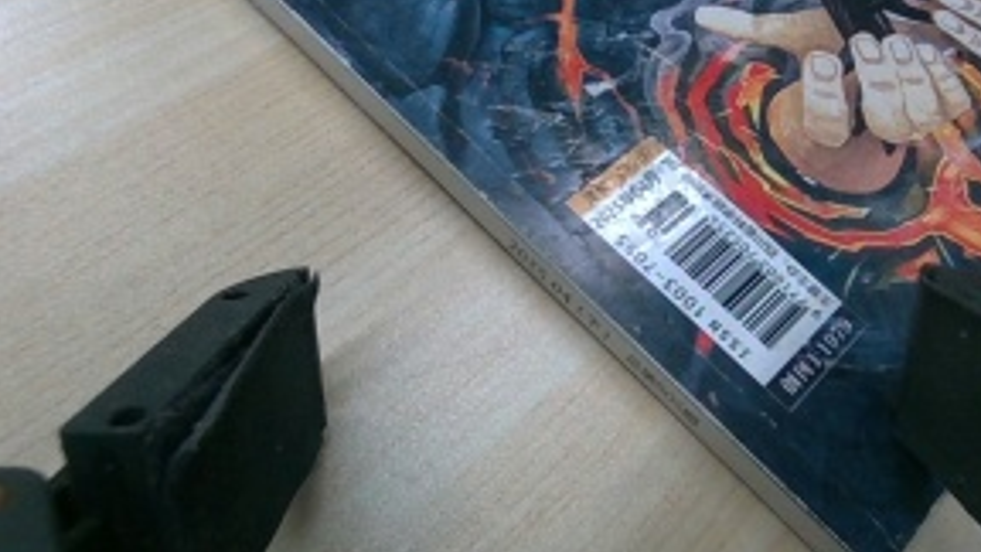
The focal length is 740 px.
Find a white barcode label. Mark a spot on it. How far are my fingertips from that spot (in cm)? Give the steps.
Where the fingertips would meet: at (618, 298), depth ≈ 11.2 cm
White barcode label: at (679, 230), depth ≈ 11.4 cm
Ahead = object depth − fingertip depth = 11.4 − 11.2 = 0.2 cm
Right of the fingertips ≈ 1.0 cm
Down from the fingertips ≈ -1.0 cm
Distance = √(ahead² + right² + down²) = √(0.2² + 1.0² + (-1.0)²) = 1.4 cm
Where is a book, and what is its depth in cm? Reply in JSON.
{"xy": [764, 80], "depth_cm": 13.0}
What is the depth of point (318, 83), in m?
0.13
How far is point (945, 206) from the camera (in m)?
0.12
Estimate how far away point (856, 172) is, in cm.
12.2
